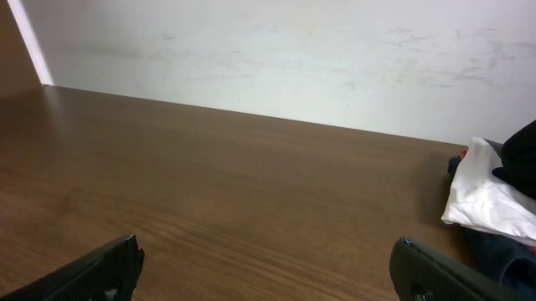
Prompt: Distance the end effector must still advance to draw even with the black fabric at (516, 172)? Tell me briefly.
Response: 0.177m from the fingertips.

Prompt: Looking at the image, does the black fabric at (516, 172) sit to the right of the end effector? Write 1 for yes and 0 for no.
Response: 1

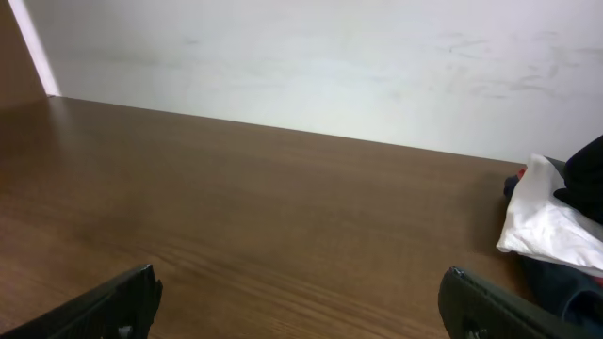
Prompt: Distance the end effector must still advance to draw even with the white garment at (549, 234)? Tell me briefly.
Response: 0.164m from the fingertips.

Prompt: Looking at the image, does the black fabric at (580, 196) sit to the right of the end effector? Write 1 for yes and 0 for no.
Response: 1

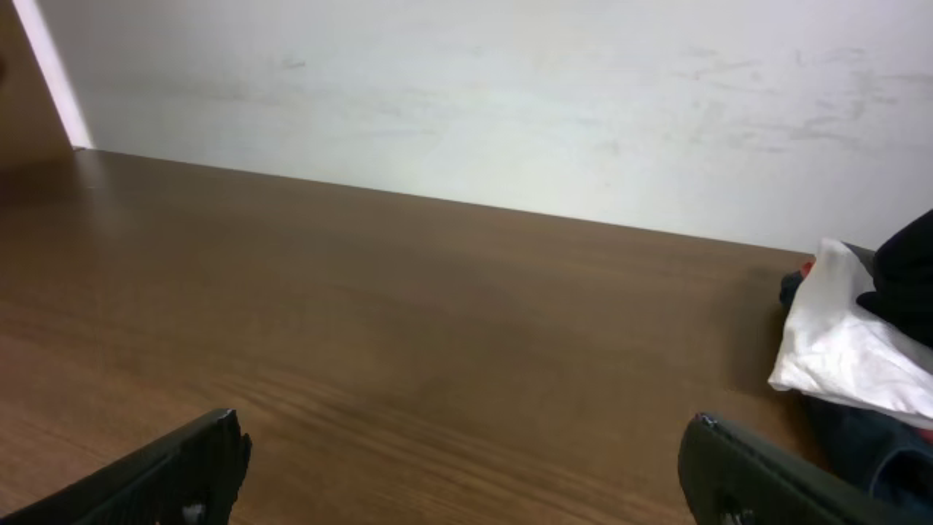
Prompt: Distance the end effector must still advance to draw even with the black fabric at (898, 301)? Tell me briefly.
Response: 0.177m from the fingertips.

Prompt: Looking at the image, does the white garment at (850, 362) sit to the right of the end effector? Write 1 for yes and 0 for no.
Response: 1

